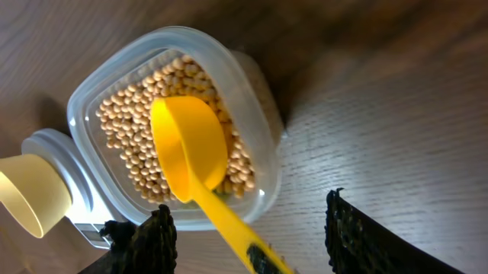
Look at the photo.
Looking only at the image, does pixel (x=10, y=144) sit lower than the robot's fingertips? no
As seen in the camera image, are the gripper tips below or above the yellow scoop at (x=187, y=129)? below
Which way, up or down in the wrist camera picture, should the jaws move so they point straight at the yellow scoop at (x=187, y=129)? up
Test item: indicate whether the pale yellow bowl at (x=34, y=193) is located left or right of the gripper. left
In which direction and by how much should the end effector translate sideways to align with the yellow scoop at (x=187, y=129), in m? left: 0.030 meters
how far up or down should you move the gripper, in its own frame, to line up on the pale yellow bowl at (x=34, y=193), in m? down: 0.114 meters
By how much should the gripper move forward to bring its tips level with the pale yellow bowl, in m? roughly 0.164 meters
